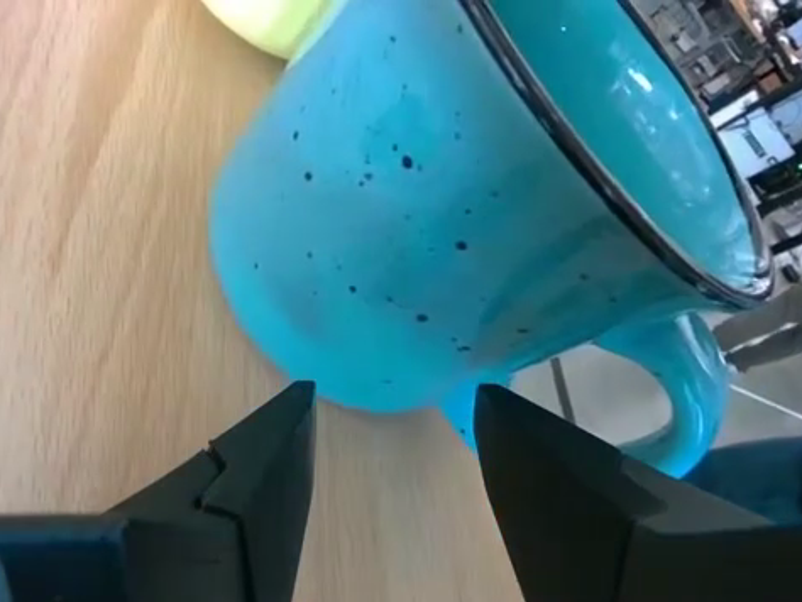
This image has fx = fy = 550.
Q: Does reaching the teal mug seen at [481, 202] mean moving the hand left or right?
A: right
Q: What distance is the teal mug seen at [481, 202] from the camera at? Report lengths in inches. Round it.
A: 4 inches
